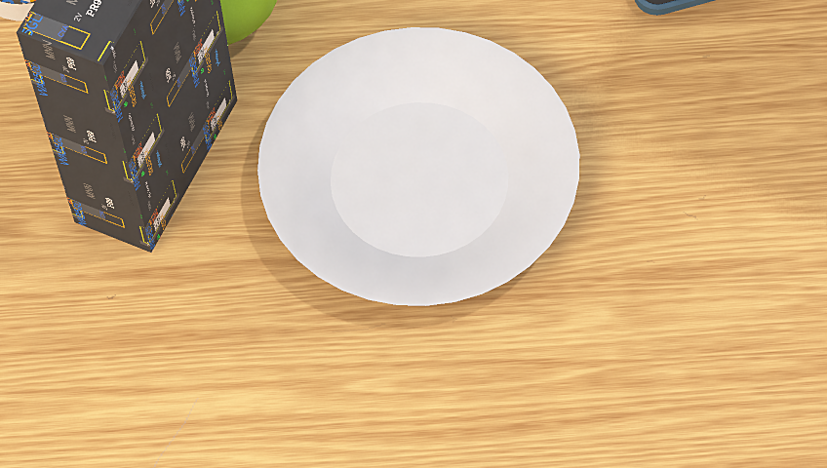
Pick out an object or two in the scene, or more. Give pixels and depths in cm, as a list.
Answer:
- plate (418,166): 116.4 cm

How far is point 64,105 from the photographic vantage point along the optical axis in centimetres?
105.7

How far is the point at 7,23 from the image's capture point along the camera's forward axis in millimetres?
1214

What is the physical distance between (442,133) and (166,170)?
134 millimetres

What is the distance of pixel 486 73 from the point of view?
1176 mm

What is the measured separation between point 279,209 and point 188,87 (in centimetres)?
7.1

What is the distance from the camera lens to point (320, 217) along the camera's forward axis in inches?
45.14

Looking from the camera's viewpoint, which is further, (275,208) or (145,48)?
(275,208)

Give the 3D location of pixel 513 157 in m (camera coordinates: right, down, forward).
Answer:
(0.047, -0.036, 1.163)

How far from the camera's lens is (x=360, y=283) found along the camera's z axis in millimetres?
1121

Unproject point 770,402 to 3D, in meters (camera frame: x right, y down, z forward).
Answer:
(0.158, 0.074, 1.106)

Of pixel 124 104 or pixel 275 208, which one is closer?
pixel 124 104

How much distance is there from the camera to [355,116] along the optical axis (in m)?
1.176

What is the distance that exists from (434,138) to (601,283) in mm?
107

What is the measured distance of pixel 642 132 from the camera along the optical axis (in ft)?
3.852

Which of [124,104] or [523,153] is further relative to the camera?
[523,153]

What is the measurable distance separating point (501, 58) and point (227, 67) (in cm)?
12.9

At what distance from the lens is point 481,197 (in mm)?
1155
